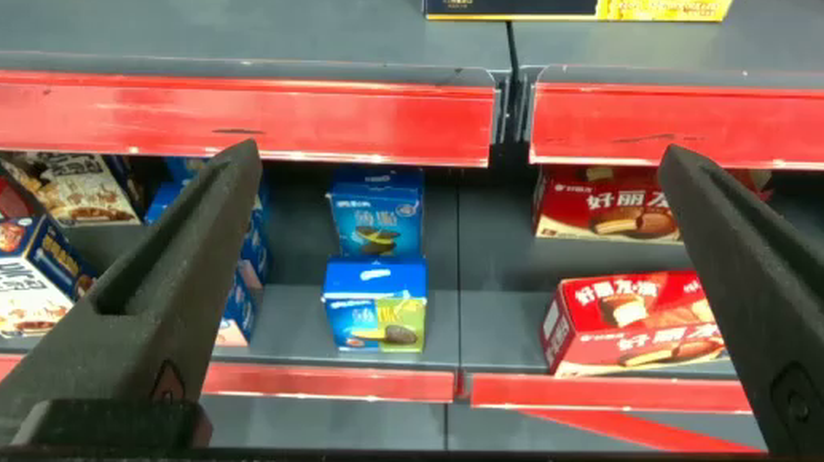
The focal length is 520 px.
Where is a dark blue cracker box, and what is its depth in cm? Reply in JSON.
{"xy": [376, 193], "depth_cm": 49.0}
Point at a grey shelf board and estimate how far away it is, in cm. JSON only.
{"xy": [796, 40], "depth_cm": 24.1}
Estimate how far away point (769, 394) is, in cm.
8.4
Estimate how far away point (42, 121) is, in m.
0.247
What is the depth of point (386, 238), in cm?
53.3
